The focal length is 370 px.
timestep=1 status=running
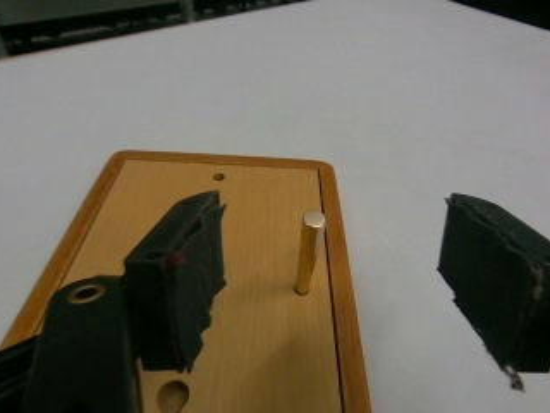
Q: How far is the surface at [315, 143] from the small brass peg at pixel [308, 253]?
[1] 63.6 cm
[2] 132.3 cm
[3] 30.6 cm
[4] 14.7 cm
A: 4
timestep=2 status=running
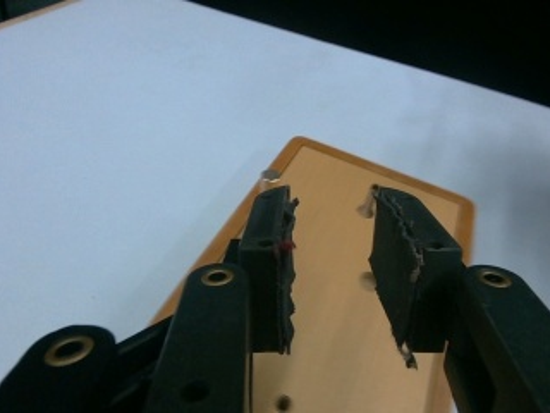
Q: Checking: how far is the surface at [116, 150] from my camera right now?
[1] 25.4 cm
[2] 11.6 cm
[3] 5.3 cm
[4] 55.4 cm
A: 1
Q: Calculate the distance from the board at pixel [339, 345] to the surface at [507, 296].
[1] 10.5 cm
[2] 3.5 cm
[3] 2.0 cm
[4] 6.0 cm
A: 1
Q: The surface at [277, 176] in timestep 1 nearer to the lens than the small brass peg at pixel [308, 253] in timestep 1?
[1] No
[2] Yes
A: 1
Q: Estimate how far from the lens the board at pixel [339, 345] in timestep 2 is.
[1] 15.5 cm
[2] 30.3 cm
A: 1
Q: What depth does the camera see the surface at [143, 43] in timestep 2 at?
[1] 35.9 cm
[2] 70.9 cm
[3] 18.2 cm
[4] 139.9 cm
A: 1
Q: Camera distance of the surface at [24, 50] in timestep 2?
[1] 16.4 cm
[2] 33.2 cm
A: 2
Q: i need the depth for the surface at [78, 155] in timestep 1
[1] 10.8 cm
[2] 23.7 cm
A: 2
